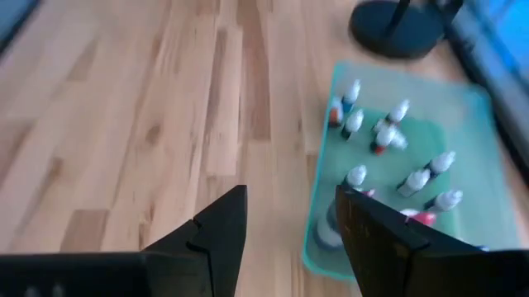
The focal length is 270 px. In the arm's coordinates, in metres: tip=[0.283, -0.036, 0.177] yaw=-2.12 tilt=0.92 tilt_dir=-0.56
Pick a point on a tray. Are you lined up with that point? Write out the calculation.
Tray: at (463, 108)
Spot straight below the gripper: (274, 269)
Offset right in the image ~ 0.230 m
Offset up in the image ~ 0.176 m
Image right, in the arm's axes = (cos(yaw), sin(yaw)) = (cos(-2.12), sin(-2.12)) = (-0.522, -0.853)
Image up, in the arm's axes = (-sin(yaw), cos(yaw)) = (0.853, -0.522)
Move = offset right * image right + offset up * image up = 0.230 * (-0.522, -0.853) + 0.176 * (0.853, -0.522) = (0.030, -0.288) m
Target = tip + move = (0.283, -0.036) + (0.030, -0.288) = (0.313, -0.324) m
Length of the move = sqrt(0.030**2 + (-0.288)**2) = 0.290 m
Lined up (within 0.02 m)? 0.290 >= 0.02, so no
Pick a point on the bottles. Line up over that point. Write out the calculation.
Bottles: at (388, 136)
Spot straight below the gripper: (274, 269)
Offset right in the image ~ 0.140 m
Offset up in the image ~ 0.148 m
Image right, in the arm's axes = (cos(yaw), sin(yaw)) = (cos(-2.12), sin(-2.12)) = (-0.522, -0.853)
Image up, in the arm's axes = (-sin(yaw), cos(yaw)) = (0.853, -0.522)
Move = offset right * image right + offset up * image up = 0.140 * (-0.522, -0.853) + 0.148 * (0.853, -0.522) = (0.053, -0.197) m
Target = tip + move = (0.283, -0.036) + (0.053, -0.197) = (0.336, -0.233) m
Length of the move = sqrt(0.053**2 + (-0.197)**2) = 0.204 m
Lined up before the move (within 0.02 m)? 0.204 >= 0.02, so no
